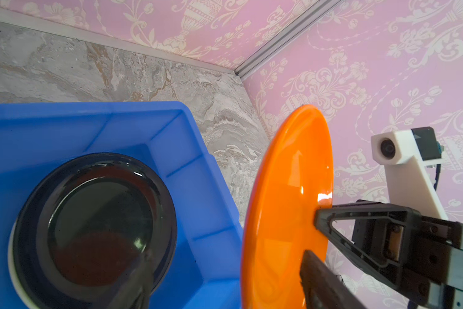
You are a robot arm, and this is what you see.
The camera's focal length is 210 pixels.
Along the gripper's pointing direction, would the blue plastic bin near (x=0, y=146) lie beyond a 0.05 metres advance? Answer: yep
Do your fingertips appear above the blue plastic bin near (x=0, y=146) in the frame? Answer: nope
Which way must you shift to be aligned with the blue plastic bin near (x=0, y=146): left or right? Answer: left
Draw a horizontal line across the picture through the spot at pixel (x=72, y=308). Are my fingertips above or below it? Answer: above
